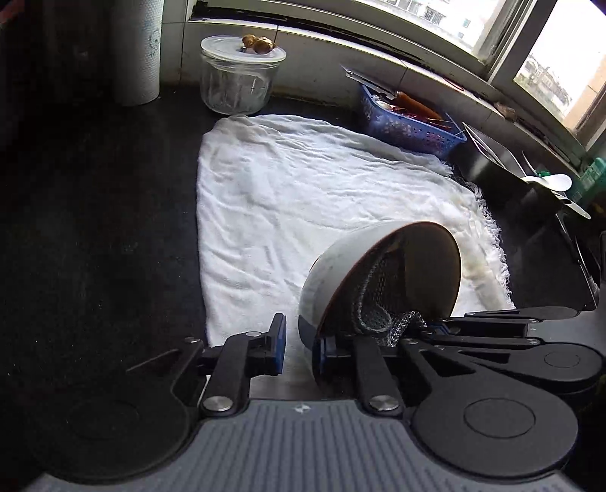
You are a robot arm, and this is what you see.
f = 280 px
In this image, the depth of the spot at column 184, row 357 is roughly 7.9 cm.
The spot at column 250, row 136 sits 28.5 cm from the camera.
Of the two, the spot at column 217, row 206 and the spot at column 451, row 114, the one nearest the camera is the spot at column 217, row 206.
